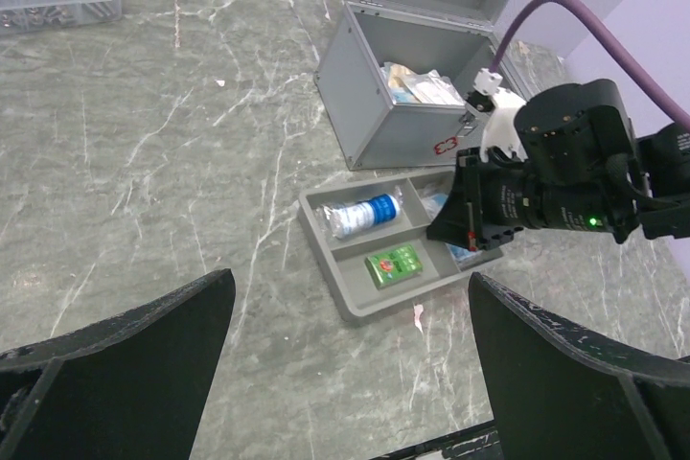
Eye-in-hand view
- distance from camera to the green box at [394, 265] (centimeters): 45
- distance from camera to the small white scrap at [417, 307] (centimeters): 46
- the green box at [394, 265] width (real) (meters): 0.03
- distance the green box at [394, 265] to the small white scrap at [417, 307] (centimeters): 6
